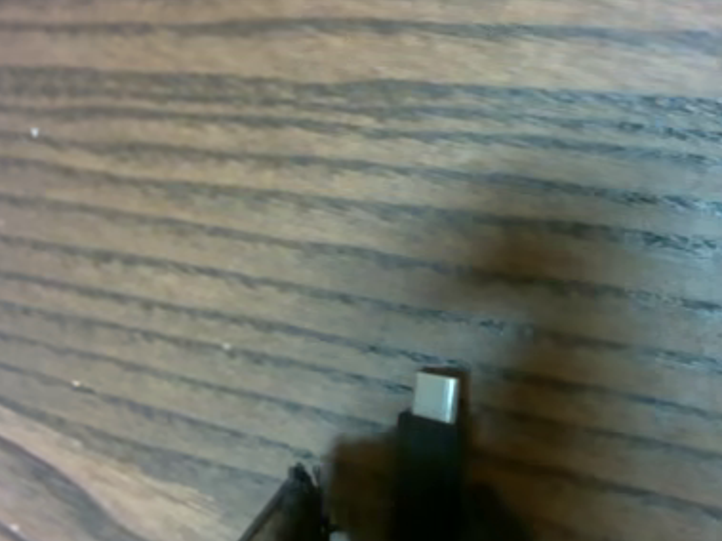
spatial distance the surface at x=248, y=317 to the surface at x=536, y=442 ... 2.1 inches
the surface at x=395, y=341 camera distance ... 4.1 inches
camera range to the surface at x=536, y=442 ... 3.7 inches
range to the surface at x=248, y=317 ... 4.4 inches
